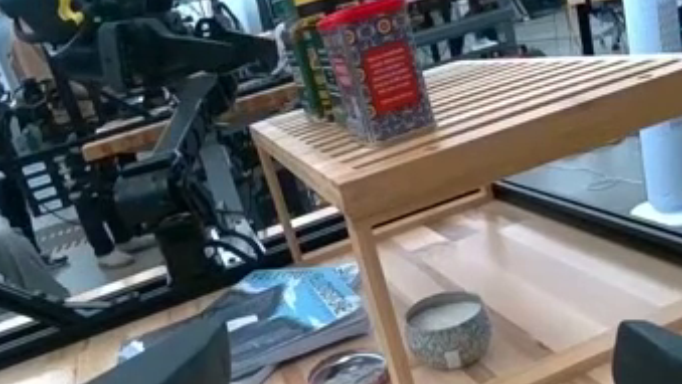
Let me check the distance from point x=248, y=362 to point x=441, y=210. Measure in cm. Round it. Somewhere around 34 centimetres.
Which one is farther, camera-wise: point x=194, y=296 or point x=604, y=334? Point x=194, y=296.
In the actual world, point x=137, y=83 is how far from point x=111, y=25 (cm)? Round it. Just about 5 centimetres.
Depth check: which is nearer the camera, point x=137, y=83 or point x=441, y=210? Point x=137, y=83, by the look of it.
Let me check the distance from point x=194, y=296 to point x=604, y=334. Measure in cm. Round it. 47 centimetres or so.
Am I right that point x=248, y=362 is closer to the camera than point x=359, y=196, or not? no
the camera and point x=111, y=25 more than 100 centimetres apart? no
